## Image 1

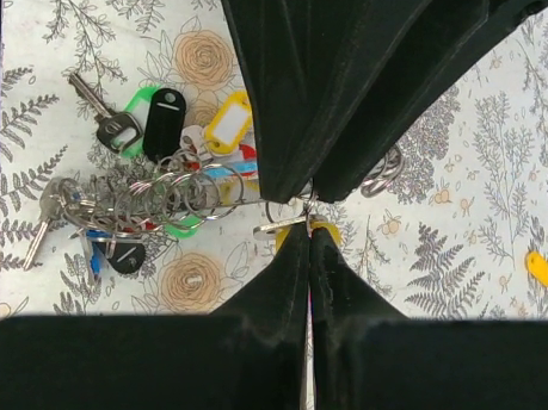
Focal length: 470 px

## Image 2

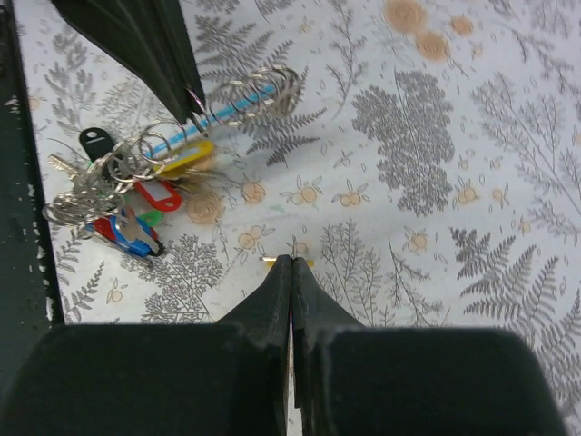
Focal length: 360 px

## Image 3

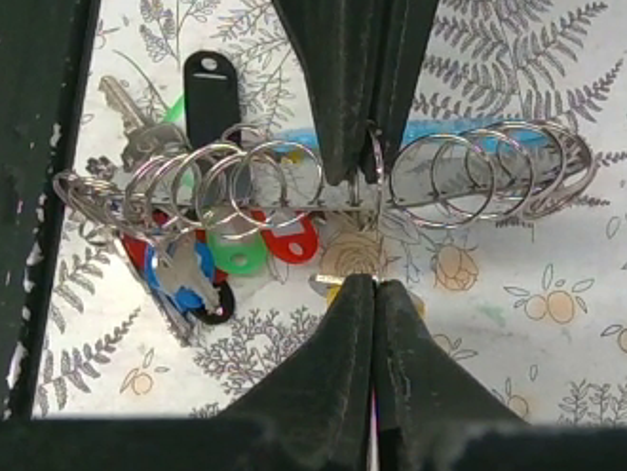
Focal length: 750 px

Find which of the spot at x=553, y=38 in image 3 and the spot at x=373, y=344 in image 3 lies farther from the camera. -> The spot at x=553, y=38 in image 3.
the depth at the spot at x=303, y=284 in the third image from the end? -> 97 mm.
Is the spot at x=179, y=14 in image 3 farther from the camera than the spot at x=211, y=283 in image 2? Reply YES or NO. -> YES.
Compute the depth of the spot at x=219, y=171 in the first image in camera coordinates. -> 307 mm.
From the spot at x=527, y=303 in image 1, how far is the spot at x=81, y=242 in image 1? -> 393 mm.
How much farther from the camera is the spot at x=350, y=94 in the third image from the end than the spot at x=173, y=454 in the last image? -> 77 mm.
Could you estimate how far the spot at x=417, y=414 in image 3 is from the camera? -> 81 mm.
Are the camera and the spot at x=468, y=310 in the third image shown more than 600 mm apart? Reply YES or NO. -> NO.
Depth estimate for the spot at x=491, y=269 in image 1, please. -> 413 mm.
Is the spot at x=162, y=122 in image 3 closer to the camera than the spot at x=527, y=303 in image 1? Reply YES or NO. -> YES.
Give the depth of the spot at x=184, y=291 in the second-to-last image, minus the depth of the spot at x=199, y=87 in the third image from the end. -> -47 mm.
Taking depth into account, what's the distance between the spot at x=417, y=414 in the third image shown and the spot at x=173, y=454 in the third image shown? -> 51 mm.
